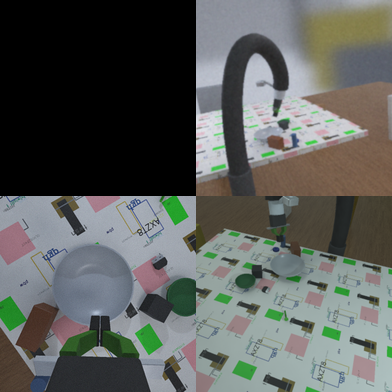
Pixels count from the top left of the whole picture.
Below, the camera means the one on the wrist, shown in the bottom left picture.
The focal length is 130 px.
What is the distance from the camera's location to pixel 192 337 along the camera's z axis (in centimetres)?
30.8

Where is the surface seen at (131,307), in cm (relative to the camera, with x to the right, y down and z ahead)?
(7.4, 3.0, 29.5)

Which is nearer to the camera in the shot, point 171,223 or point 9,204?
point 9,204

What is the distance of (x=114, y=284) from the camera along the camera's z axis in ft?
0.94

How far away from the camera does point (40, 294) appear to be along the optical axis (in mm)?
278

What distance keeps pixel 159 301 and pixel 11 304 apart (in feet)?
0.98

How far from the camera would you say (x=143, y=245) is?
0.29 metres

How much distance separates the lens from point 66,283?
0.890 feet

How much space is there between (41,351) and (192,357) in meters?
0.34

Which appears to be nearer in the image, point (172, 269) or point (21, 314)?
point (21, 314)

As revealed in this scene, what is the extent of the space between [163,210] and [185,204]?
5.7 centimetres

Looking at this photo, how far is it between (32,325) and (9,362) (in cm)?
122.8

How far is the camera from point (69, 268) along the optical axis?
10.57 inches

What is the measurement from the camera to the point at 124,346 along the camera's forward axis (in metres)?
0.11

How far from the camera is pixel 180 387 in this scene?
1.014 feet

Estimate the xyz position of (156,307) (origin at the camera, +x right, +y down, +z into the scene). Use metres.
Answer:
(0.114, 0.027, 0.256)
